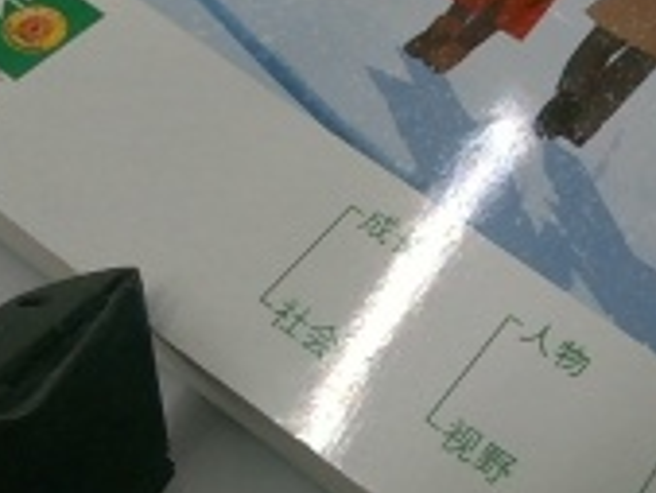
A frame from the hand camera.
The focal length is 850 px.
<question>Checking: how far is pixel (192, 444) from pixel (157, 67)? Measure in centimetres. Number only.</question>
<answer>4.7</answer>
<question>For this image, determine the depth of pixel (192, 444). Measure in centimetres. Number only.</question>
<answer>10.7</answer>
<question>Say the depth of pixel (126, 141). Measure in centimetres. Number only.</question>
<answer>10.8</answer>
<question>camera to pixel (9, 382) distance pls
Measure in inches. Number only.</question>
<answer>2.8</answer>
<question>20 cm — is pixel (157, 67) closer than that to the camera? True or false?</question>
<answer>True.</answer>
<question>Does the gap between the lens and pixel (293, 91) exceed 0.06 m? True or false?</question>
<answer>True.</answer>
